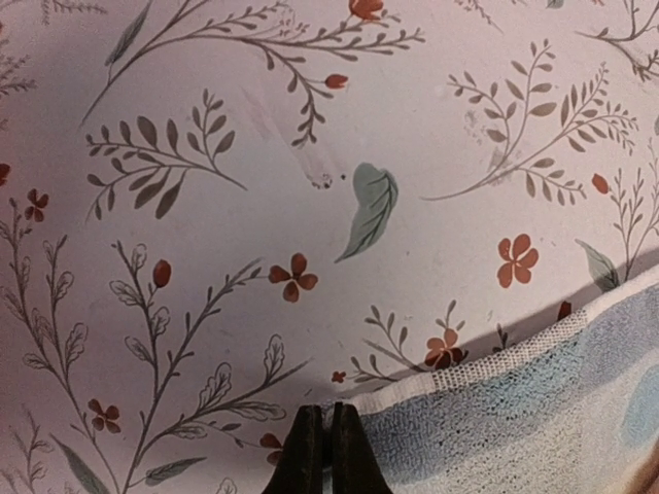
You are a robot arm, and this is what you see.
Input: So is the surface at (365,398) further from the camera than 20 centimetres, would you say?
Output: no
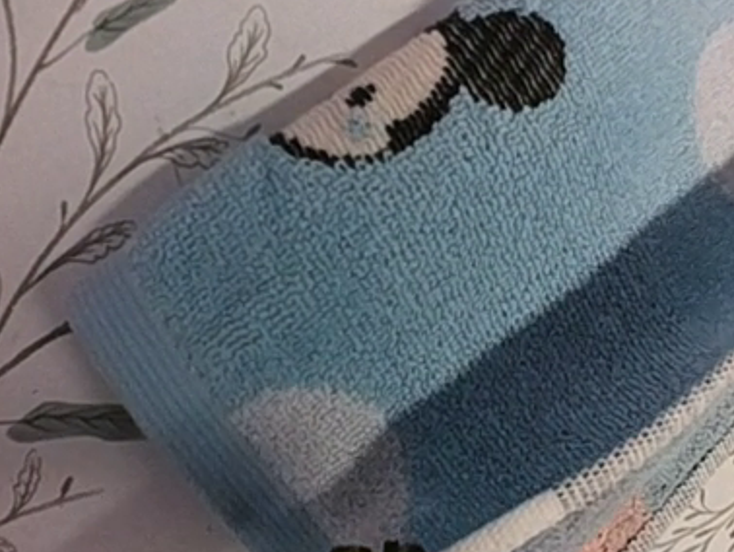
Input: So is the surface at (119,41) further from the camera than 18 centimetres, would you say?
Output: no
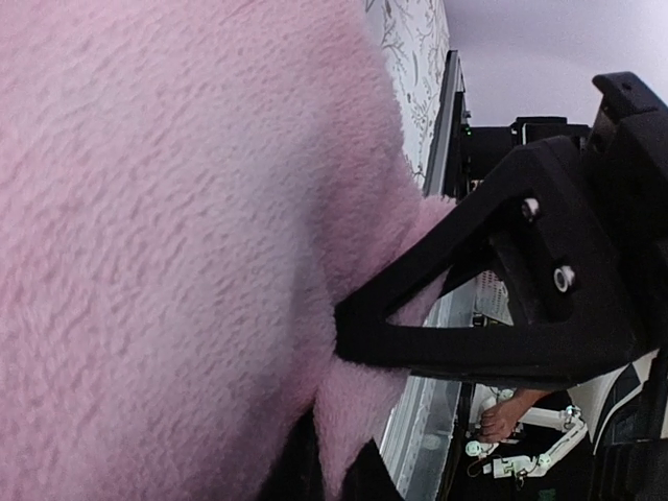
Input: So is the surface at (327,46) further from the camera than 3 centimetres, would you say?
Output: yes
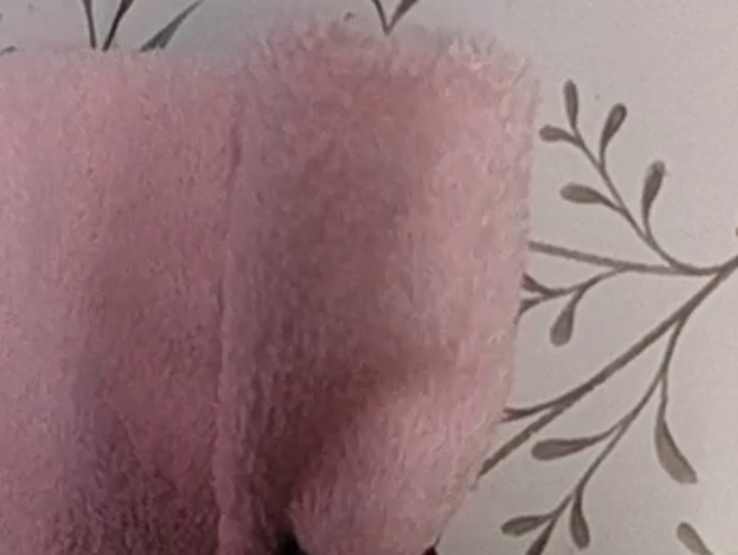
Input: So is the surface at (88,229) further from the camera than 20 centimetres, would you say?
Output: no
